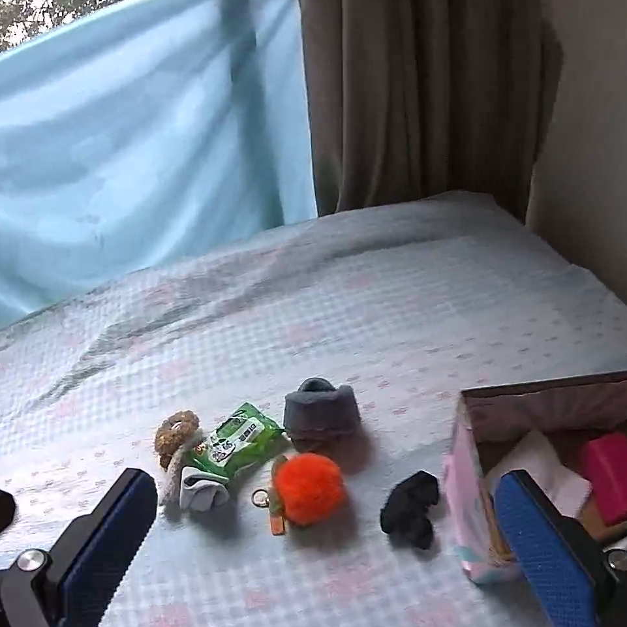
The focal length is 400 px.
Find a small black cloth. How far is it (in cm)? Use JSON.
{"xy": [411, 507], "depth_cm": 36.8}
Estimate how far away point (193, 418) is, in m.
0.467
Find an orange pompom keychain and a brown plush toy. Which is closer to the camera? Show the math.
Orange pompom keychain: at (309, 488), depth ≈ 36.9 cm
Brown plush toy: at (175, 428), depth ≈ 44.5 cm
Compare the depths: 36.9 < 44.5
Answer: orange pompom keychain
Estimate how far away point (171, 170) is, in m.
0.835
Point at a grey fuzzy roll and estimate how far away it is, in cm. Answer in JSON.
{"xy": [320, 413], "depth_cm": 41.3}
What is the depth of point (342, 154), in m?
0.754
